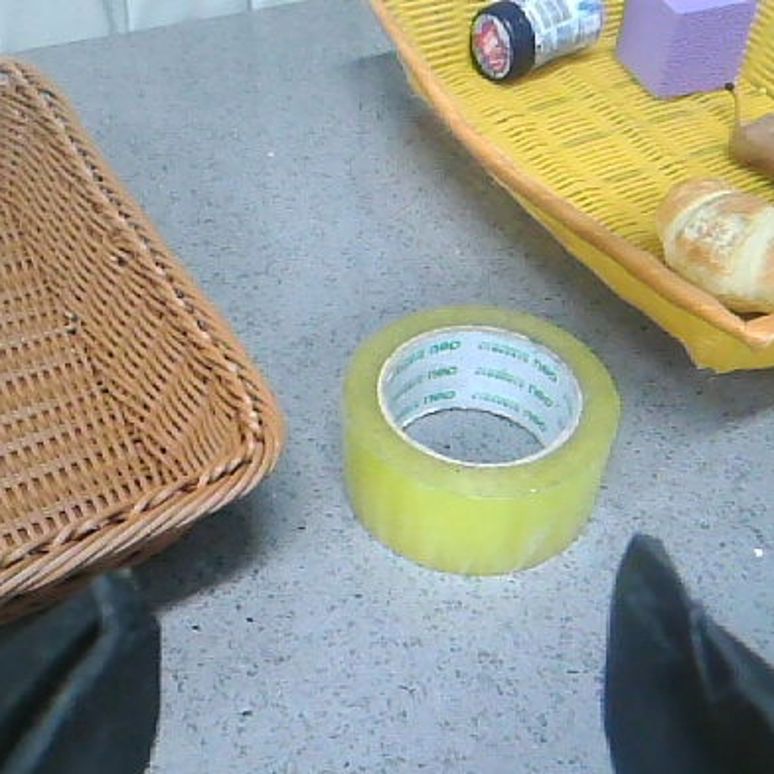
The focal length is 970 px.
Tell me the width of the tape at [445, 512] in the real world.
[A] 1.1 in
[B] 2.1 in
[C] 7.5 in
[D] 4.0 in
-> [D] 4.0 in
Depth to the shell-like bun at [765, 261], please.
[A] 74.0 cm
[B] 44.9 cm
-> [B] 44.9 cm
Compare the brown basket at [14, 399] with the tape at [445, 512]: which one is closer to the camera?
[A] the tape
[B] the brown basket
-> [A] the tape
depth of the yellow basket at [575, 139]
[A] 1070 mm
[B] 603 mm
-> [B] 603 mm
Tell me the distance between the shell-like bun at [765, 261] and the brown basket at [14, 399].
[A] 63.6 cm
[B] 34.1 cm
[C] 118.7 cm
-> [B] 34.1 cm
